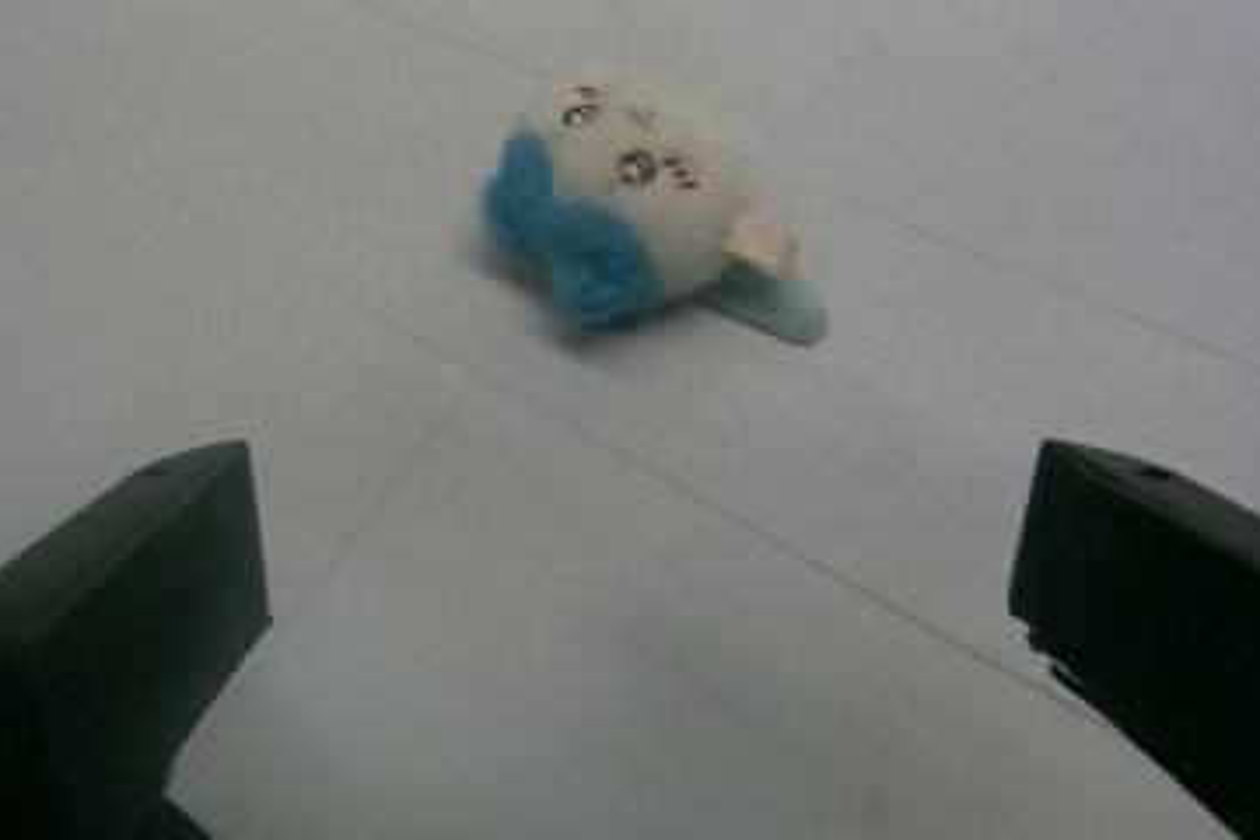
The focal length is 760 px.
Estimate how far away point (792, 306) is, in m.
0.18
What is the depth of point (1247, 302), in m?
0.18
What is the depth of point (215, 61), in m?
0.24
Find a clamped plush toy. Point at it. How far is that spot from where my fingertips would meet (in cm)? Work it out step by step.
Where the fingertips would meet: pixel (626, 463), depth ≈ 11.2 cm
Clamped plush toy: pixel (621, 201), depth ≈ 16.5 cm
Ahead = object depth − fingertip depth = 16.5 − 11.2 = 5.3 cm
Right of the fingertips ≈ 0.3 cm
Down from the fingertips ≈ -5.4 cm
Distance = √(ahead² + right² + down²) = √(5.3² + 0.3² + (-5.4)²) = 7.6 cm
